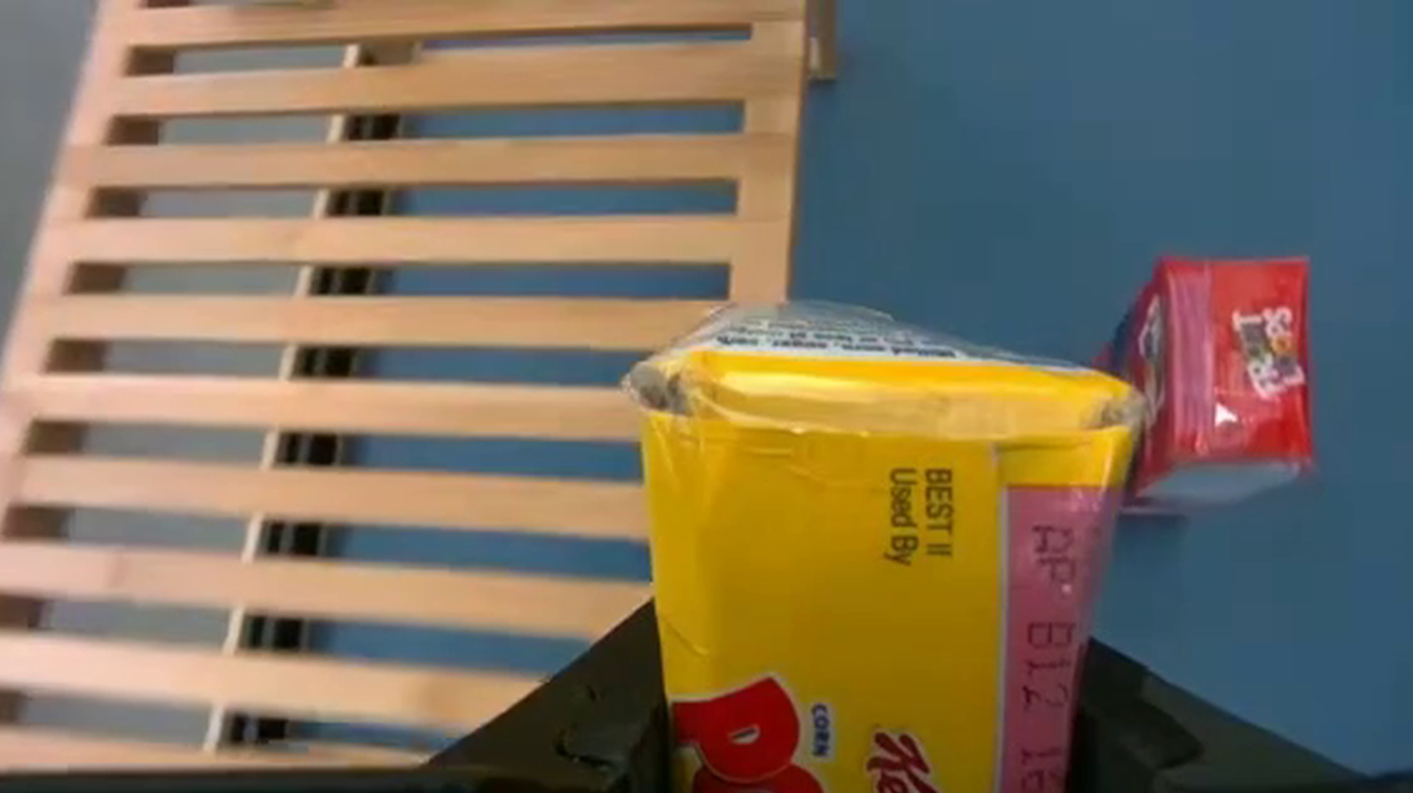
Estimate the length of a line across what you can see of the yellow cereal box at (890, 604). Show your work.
Physical size ≈ 3.6 cm
Endpoints: (658, 604), (1087, 604)
Size in the image = 1087 - 658 = 429 px
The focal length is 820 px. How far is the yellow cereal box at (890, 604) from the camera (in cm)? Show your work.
Distance = focal length · physical size / size in the image = 820 · 3.6 / 429 = 6.9 cm
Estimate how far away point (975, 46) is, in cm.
42.5
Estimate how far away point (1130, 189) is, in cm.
39.7
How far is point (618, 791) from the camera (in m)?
0.06
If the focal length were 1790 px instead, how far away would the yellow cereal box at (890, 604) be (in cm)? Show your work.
Distance = focal length · physical size / size in the image = 1790 · 3.6 / 429 = 15.0 cm
